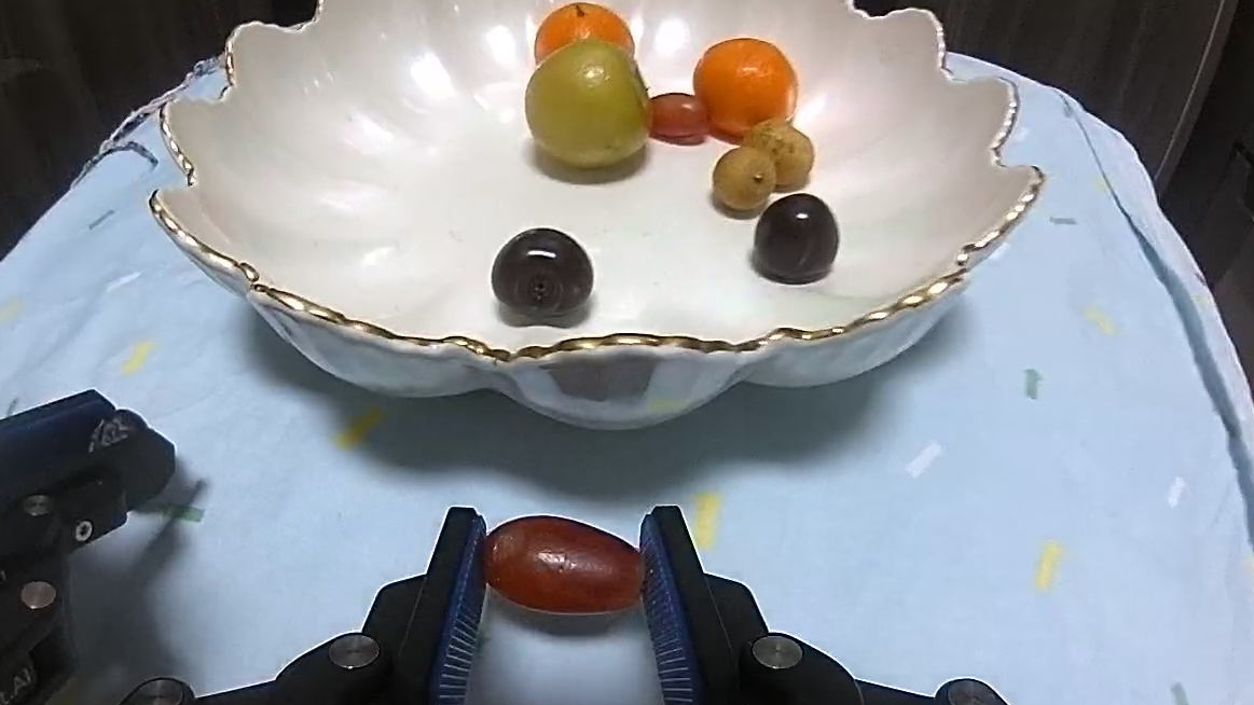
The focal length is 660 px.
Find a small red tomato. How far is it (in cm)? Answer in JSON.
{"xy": [542, 560], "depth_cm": 11.1}
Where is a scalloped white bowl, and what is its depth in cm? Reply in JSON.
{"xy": [363, 170], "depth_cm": 24.8}
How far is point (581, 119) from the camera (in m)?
0.22
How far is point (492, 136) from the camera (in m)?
0.27
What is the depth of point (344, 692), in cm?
6.6
